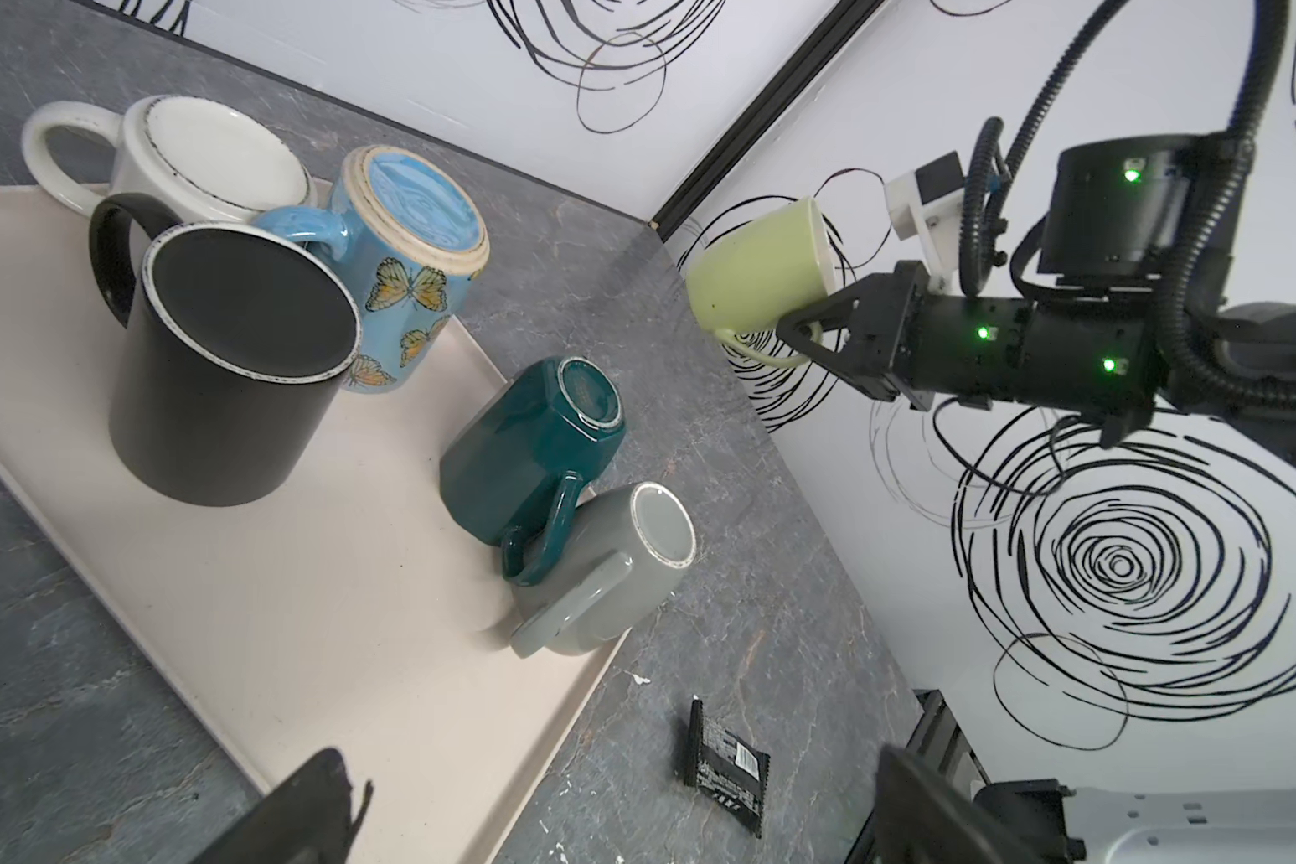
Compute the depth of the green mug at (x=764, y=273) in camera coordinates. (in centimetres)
41.1 centimetres or so.
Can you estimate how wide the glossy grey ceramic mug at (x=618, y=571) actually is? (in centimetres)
Best guess: 6.0 centimetres.
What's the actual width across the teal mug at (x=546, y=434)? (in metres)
I'd estimate 0.074 metres.
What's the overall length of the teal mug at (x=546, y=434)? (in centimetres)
I'd say 12.6 centimetres.
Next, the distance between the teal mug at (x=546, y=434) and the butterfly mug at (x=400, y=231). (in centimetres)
12.1 centimetres or so.
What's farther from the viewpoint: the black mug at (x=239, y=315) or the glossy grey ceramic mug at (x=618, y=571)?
Looks like the glossy grey ceramic mug.
